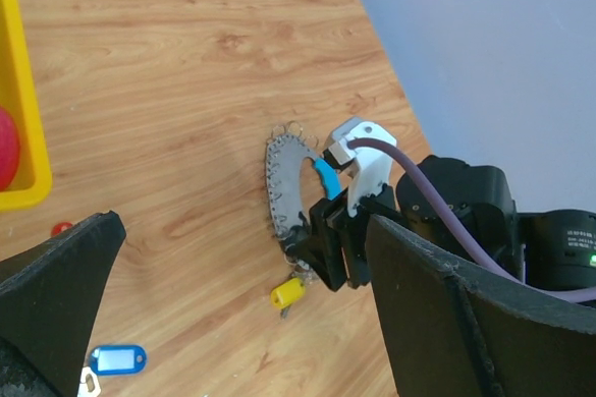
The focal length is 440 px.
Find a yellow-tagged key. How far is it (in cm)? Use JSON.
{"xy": [286, 294], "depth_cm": 46.9}
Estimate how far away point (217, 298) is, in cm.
43.3
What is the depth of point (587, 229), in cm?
29.9
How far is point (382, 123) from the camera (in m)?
0.713
